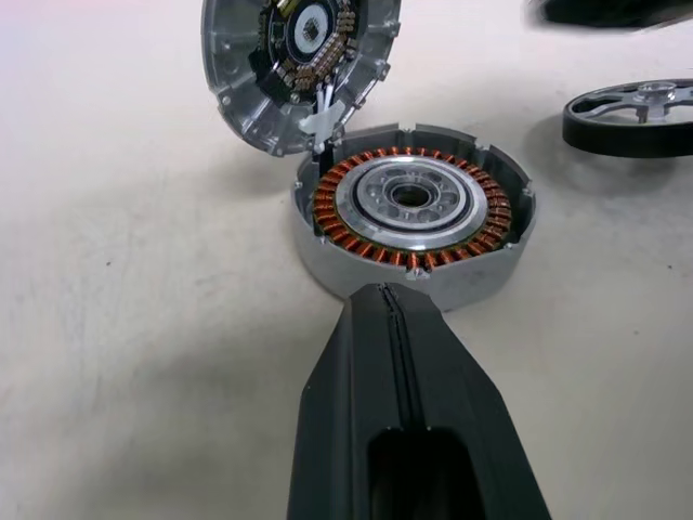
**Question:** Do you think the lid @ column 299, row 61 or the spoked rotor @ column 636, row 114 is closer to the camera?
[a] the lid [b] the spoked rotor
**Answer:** [a]

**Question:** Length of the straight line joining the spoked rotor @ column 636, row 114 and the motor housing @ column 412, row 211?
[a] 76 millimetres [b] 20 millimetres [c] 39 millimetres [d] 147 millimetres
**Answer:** [d]

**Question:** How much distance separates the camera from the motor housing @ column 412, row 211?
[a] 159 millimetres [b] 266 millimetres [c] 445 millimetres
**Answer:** [a]

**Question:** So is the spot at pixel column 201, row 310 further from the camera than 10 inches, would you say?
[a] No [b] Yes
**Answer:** [a]

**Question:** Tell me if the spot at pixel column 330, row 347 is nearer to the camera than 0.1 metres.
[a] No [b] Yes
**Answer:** [b]

